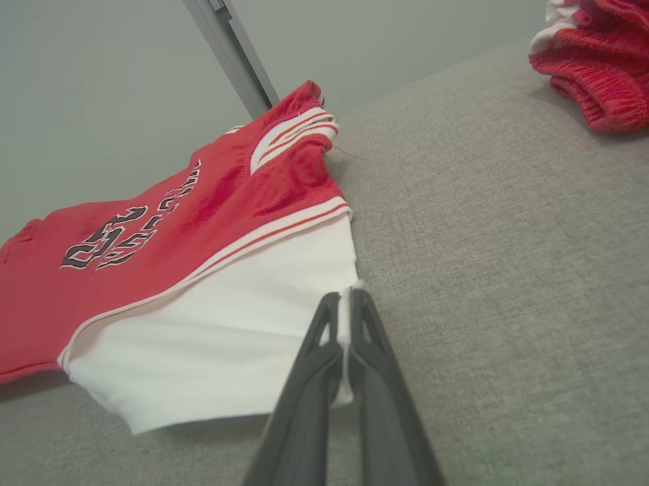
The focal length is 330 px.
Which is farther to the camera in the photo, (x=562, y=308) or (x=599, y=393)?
(x=562, y=308)

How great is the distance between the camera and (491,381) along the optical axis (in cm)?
10.1

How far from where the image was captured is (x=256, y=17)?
584mm

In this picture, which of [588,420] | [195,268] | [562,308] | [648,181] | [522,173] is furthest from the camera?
[195,268]

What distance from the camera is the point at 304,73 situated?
0.63m

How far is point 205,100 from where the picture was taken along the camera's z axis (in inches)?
26.35

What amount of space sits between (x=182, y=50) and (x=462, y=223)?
0.65 meters

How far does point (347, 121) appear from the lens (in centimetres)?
31.7

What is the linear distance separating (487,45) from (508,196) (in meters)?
0.58

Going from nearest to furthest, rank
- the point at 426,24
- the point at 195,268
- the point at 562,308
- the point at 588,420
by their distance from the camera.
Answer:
the point at 588,420
the point at 562,308
the point at 195,268
the point at 426,24

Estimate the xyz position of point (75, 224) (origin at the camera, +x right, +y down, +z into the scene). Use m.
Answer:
(-0.218, -0.016, 0.297)

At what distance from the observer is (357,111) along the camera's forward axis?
1.098 ft

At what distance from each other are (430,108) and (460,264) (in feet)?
0.55

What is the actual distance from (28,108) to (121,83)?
0.670ft

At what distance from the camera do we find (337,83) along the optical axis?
643 millimetres

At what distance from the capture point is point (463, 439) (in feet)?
0.30

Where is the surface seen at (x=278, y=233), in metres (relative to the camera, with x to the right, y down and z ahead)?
(-0.026, -0.005, 0.183)

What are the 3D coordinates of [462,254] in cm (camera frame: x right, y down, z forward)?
(5.8, 0.5, 13.9)

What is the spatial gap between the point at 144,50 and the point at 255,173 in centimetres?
57.3

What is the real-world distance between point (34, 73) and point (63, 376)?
2.324 ft

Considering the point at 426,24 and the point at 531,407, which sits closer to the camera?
the point at 531,407

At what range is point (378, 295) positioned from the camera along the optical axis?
14.0 cm

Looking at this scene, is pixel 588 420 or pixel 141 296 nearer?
pixel 588 420
